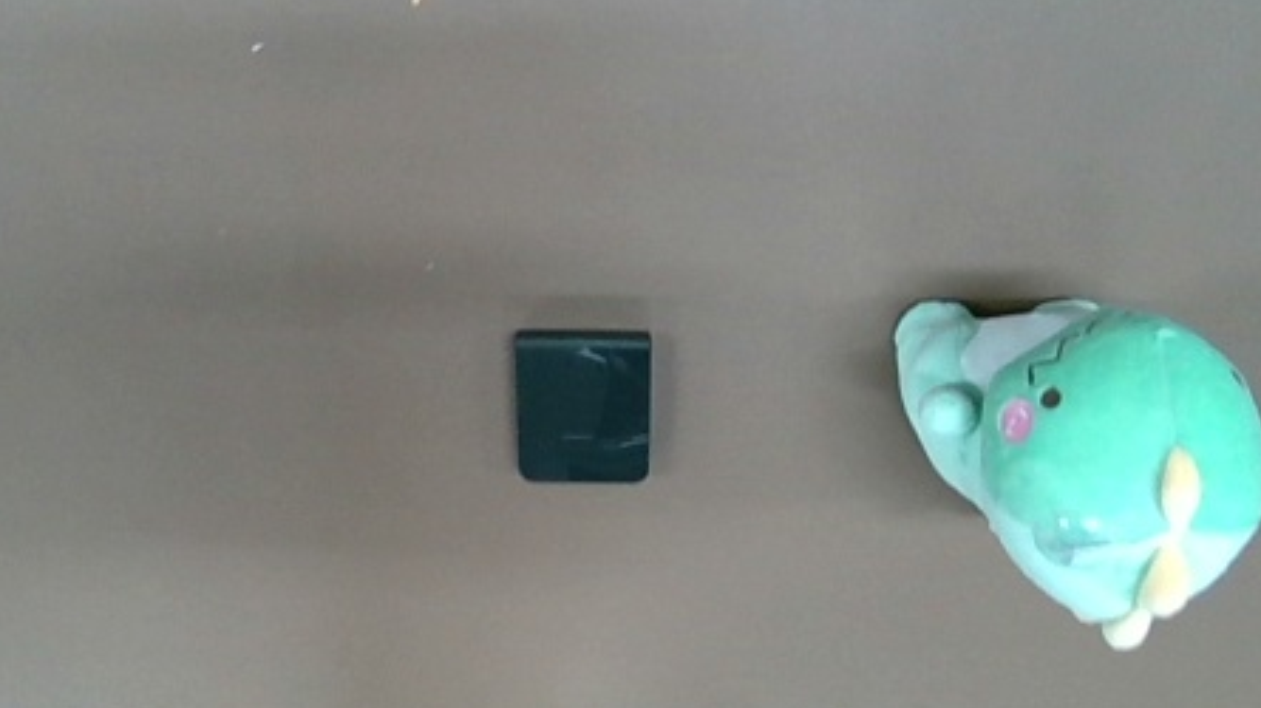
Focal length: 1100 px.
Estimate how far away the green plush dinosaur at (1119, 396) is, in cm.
41.7
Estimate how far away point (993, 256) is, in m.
0.548
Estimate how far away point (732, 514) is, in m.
0.613
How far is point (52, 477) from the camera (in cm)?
63.7
